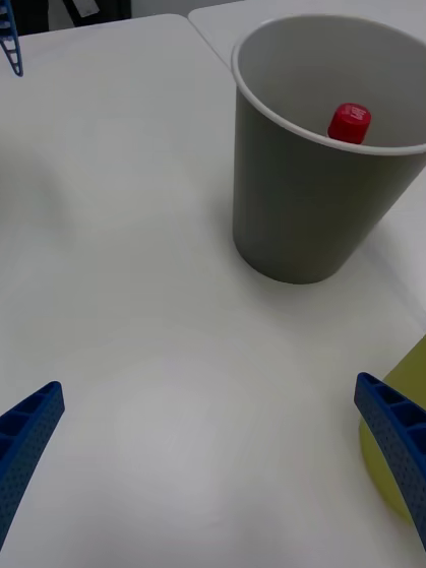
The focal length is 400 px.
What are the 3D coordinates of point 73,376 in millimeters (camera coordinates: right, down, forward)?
(-141, 94, 404)

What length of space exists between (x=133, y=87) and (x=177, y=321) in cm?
44.5

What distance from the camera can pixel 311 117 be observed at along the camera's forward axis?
475 millimetres

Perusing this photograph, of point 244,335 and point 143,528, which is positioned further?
point 244,335

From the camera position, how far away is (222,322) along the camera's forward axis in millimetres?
454

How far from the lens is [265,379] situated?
424 millimetres

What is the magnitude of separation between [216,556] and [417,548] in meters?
0.18

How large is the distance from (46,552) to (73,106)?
1.958 feet

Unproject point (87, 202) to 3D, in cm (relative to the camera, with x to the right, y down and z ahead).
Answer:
(-16.6, -10.8, 52.7)

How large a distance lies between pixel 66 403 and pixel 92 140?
0.39 m

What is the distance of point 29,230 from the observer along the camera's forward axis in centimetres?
49.4

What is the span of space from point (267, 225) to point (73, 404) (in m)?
0.26

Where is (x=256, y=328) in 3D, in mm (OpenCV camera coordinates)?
(49, 50, 454)

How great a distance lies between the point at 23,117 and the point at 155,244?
0.32m

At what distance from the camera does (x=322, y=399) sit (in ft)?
1.37

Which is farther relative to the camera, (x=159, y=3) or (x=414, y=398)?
(x=159, y=3)

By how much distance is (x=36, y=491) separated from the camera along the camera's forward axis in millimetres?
346

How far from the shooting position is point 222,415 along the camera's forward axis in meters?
0.40

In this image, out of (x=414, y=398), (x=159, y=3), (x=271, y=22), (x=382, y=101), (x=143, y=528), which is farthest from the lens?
(x=159, y=3)

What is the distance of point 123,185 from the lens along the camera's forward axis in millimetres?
549

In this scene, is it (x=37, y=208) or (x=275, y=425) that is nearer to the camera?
(x=275, y=425)

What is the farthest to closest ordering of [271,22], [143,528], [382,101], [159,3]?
[159,3], [382,101], [271,22], [143,528]

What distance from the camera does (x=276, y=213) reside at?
38.6 centimetres
